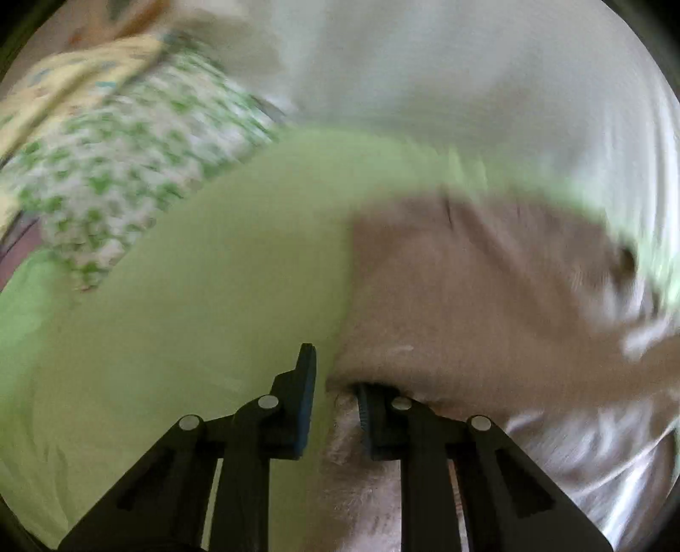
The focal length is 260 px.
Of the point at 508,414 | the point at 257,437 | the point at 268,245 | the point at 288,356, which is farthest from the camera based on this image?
the point at 268,245

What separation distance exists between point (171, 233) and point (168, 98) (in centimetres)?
17.2

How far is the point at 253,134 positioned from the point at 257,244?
158 millimetres

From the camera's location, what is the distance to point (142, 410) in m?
0.14

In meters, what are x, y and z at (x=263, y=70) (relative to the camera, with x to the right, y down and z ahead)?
(-0.095, -0.277, 0.246)

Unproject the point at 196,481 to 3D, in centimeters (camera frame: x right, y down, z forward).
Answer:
(-3.9, 5.5, 4.9)

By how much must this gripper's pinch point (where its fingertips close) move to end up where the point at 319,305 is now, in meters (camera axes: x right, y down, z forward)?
(-0.012, -0.020, 0.056)

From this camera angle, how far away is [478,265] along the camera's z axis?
18.1cm

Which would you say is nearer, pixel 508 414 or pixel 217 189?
pixel 508 414

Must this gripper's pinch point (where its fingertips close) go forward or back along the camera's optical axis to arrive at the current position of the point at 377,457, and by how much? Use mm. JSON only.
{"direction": "back", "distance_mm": 64}

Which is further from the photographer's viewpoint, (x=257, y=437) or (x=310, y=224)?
(x=310, y=224)

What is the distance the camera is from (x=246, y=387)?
15.6 centimetres

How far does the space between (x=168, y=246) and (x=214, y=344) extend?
5.20 inches

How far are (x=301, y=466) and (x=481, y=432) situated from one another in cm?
11.2

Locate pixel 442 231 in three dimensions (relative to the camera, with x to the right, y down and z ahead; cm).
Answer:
(8.8, -4.4, 20.2)

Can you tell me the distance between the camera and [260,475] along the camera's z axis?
50 mm

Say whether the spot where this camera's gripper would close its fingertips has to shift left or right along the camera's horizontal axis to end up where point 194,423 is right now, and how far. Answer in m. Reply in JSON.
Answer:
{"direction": "left", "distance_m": 0.045}

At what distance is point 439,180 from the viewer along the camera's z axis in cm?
25.0

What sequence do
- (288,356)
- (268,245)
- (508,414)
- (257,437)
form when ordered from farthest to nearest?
(268,245) → (288,356) → (508,414) → (257,437)

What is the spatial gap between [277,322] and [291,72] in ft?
1.02

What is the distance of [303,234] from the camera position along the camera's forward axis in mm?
225

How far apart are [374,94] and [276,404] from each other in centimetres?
33.2

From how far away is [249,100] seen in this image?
253 mm

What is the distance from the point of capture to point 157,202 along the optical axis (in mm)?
236

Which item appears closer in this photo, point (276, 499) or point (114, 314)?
point (276, 499)

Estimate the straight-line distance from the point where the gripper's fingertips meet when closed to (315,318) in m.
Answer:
0.05

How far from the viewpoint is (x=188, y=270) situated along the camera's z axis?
21.0cm
